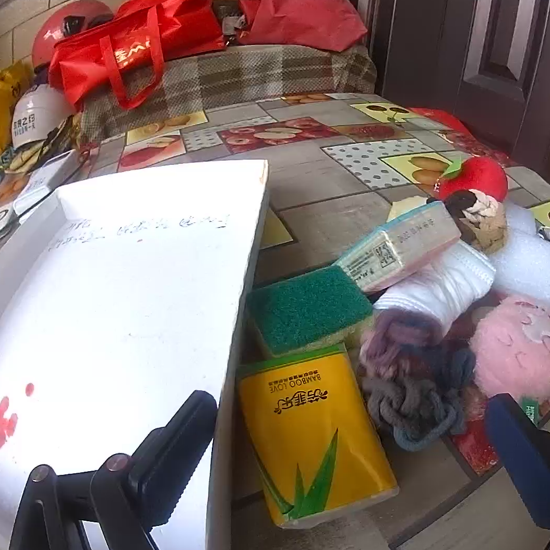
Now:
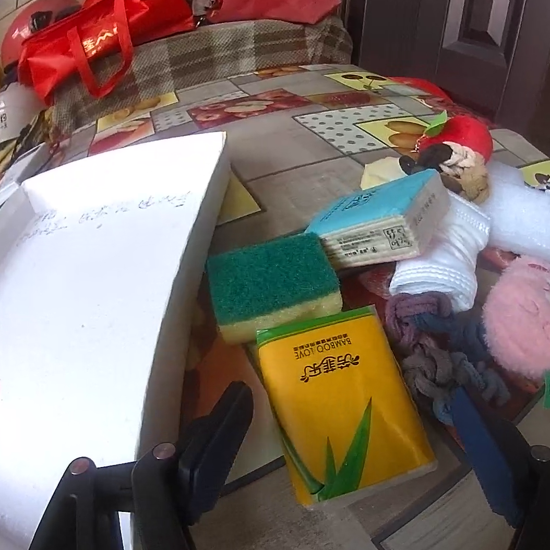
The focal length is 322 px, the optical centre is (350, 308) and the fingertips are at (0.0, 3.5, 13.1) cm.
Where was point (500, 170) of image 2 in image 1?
[514, 212]
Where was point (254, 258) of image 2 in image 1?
[291, 290]
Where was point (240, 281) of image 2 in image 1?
[285, 312]
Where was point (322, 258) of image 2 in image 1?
[354, 288]
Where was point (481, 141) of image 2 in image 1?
[497, 185]
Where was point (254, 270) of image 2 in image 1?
[295, 301]
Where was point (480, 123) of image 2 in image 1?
[497, 163]
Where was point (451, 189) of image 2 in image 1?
[463, 237]
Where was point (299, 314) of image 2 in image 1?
[341, 339]
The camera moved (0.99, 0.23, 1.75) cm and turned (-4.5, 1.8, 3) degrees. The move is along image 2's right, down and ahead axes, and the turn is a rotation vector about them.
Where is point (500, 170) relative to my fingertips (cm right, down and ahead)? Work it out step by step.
Match in image 1: (514, 212)
Lens distortion: too large to triangulate
Estimated depth ≈ 25.4 cm
Right of the camera ≈ 13.8 cm
Down from the camera ≈ -12.8 cm
From the fingertips = (right, down, depth) - fingertips = (13.8, -12.8, 25.4) - (0.0, 3.5, 13.1) = (13.8, -16.3, 12.3) cm
Between the fingers? no
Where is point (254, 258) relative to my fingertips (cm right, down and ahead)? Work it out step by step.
Match in image 1: (291, 290)
Lens distortion: too large to triangulate
Estimated depth ≈ 14.9 cm
Right of the camera ≈ -4.7 cm
Down from the camera ≈ -2.5 cm
From the fingertips = (right, down, depth) - fingertips = (-4.7, -2.5, 14.9) - (0.0, 3.5, 13.1) = (-4.7, -6.0, 1.8) cm
Between the fingers? no
